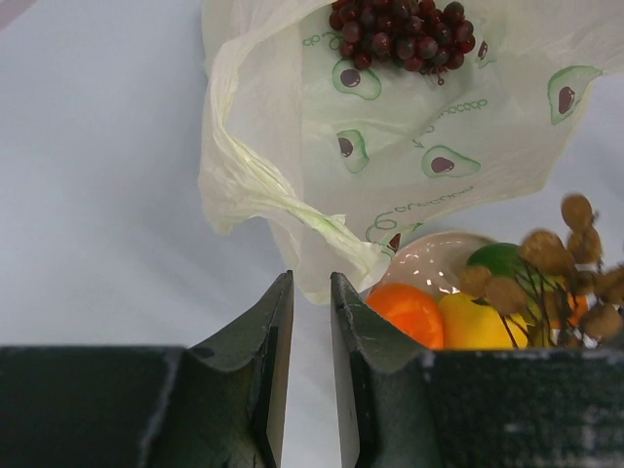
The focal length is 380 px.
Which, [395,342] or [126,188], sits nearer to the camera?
[395,342]

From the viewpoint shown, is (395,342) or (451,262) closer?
(395,342)

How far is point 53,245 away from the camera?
361 millimetres

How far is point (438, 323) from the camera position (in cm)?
33.5

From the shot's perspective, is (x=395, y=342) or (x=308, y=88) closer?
(x=395, y=342)

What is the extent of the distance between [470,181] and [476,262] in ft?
0.277

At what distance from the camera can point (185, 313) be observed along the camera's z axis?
1.203 feet

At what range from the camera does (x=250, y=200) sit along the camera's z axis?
17.5 centimetres

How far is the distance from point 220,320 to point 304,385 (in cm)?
10.4

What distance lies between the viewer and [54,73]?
0.386 meters

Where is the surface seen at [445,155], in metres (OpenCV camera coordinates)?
(0.137, -0.077, 0.396)

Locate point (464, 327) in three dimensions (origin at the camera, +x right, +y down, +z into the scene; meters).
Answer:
(0.131, 0.084, 0.327)

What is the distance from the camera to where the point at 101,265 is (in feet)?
1.193

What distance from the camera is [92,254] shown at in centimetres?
36.4

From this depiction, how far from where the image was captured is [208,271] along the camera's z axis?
37.5 cm

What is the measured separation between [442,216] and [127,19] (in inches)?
15.57

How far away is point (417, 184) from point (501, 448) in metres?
0.381

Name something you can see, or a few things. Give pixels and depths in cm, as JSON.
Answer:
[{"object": "plastic bag", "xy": [390, 127], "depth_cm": 41.7}, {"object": "dark grapes", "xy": [400, 34], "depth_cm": 39.6}]
